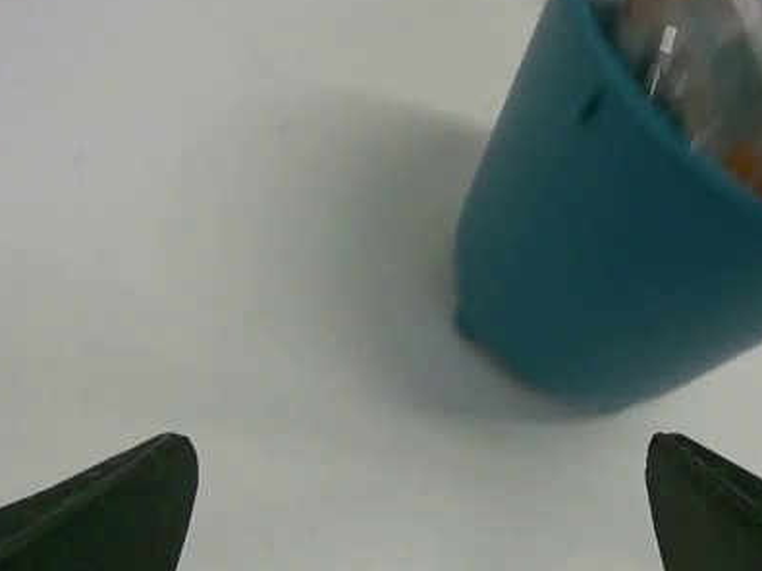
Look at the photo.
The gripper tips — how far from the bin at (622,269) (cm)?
About 23 centimetres

